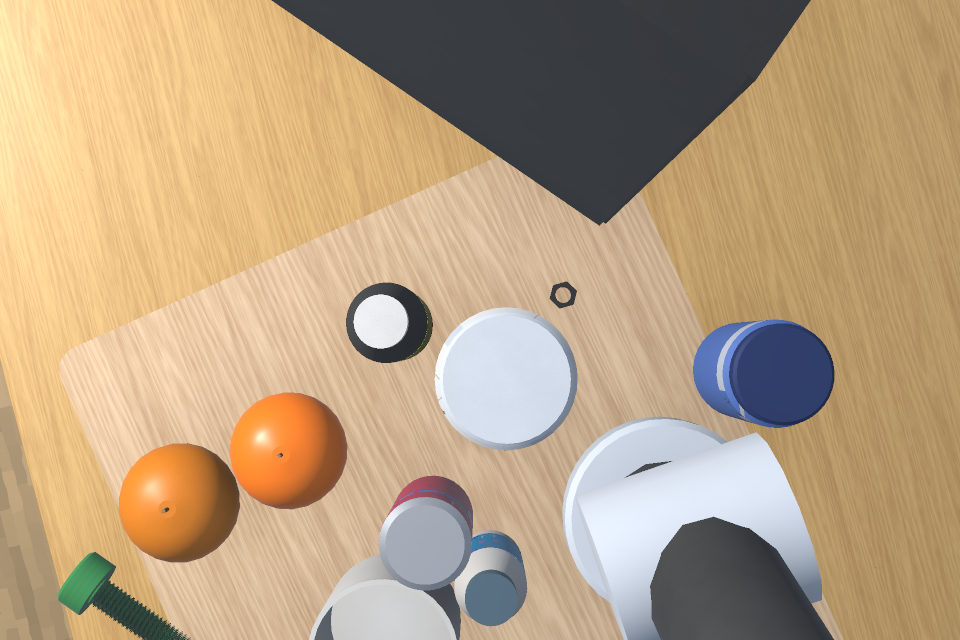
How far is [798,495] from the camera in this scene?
90.5 centimetres

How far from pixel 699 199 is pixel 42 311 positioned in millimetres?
444

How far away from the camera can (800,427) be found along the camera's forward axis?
90.5 cm

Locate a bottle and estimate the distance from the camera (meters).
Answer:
(492, 579), 0.773 meters

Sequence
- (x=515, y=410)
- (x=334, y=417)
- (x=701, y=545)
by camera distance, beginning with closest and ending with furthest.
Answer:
(x=701, y=545)
(x=515, y=410)
(x=334, y=417)

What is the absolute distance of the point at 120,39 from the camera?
91.0 centimetres

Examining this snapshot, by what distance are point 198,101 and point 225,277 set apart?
119mm

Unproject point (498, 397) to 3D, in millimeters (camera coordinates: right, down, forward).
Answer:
(11, 46, 803)

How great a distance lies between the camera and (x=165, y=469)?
0.841 metres

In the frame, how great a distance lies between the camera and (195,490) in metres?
0.838

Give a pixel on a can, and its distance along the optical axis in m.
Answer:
(427,534), 0.769 m

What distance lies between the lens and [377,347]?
2.479 ft

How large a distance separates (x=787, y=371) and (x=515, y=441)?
0.532 ft

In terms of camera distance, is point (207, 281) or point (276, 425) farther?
point (207, 281)

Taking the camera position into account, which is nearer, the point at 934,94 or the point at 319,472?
the point at 319,472

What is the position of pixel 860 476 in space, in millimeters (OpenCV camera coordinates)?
(253, 104, 905)

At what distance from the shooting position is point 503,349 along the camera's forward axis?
804 mm

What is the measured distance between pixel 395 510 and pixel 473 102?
0.235 meters

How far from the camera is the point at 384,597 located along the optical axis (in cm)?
89.8
